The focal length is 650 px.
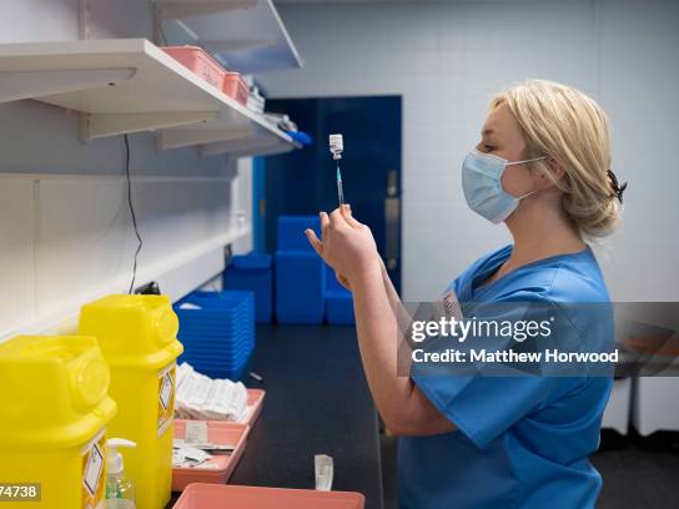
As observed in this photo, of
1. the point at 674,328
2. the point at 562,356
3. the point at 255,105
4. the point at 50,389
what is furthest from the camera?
the point at 674,328

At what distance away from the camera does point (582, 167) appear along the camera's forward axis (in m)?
1.16

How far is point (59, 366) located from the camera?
830mm

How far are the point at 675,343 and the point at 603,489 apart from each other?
104 cm

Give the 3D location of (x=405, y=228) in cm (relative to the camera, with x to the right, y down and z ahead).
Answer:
(44, -17, 438)

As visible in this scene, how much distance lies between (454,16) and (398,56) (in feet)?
1.45

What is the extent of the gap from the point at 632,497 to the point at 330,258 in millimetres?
2531

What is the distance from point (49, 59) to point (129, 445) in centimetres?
61

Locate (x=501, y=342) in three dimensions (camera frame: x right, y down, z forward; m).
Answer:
(0.26, 0.14, 1.06)

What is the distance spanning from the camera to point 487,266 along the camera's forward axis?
55.8 inches

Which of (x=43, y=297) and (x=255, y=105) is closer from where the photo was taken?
(x=43, y=297)

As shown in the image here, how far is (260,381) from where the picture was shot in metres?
2.07

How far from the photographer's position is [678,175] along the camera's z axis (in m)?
4.24

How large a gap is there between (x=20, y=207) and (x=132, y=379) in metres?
0.44

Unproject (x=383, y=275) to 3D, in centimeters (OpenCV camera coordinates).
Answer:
(9, 4, 133)

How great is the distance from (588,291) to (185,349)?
1.25 metres

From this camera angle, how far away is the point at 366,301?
1140 millimetres

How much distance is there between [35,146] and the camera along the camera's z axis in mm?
1314

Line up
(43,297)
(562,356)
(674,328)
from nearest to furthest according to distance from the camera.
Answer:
(562,356) < (43,297) < (674,328)

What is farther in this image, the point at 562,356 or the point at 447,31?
the point at 447,31

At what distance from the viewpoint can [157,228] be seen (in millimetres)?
2146

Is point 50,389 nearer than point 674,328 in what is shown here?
Yes

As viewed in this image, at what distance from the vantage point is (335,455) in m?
1.48
